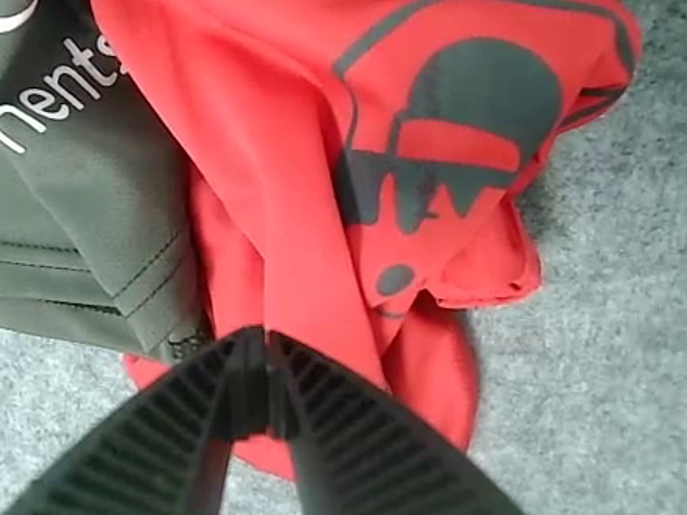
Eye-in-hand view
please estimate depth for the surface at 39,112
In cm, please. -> 18 centimeters
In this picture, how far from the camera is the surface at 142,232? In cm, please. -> 19 centimeters
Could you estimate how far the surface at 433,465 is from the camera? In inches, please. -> 4 inches
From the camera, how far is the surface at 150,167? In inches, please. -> 8 inches
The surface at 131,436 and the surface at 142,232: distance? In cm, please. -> 10 centimeters
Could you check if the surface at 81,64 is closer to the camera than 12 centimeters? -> Nope
